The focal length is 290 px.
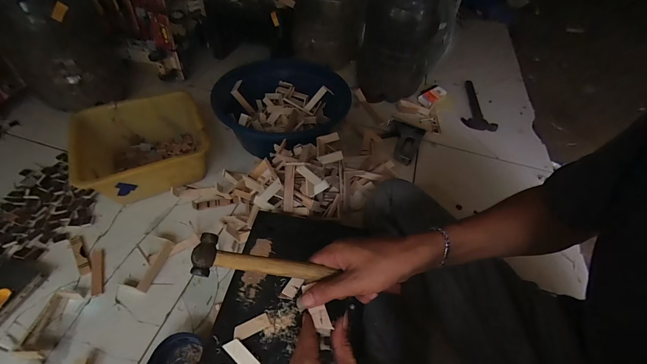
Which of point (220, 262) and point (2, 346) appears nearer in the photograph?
point (220, 262)

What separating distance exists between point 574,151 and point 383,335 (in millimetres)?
1133

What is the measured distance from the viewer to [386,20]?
0.785 metres

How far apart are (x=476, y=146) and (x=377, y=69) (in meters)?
0.386

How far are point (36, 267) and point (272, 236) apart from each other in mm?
470

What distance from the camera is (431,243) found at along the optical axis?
1.056 ft

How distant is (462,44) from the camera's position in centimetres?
124.8

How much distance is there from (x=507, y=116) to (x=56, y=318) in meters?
1.301

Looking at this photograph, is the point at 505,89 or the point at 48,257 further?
the point at 505,89

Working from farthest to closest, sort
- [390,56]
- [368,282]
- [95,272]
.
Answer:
[390,56] > [95,272] > [368,282]

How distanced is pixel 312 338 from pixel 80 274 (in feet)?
1.717

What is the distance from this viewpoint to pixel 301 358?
11.32 inches

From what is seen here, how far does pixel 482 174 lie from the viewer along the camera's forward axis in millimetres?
818

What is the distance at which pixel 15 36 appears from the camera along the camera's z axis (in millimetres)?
641

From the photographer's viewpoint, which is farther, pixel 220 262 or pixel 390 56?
pixel 390 56

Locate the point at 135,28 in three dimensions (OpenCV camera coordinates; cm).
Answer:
(-55.8, -45.6, 86.6)

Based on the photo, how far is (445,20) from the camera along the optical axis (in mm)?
1059

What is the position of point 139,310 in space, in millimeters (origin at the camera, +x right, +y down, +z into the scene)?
(-333, 234, 529)

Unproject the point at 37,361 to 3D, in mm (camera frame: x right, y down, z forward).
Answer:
(-456, 285, 464)

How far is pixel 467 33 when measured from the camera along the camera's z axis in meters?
1.283

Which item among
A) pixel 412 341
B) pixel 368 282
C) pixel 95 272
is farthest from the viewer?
pixel 95 272

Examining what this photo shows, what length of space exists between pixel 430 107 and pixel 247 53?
0.687 metres

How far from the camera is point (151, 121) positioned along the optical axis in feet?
2.497
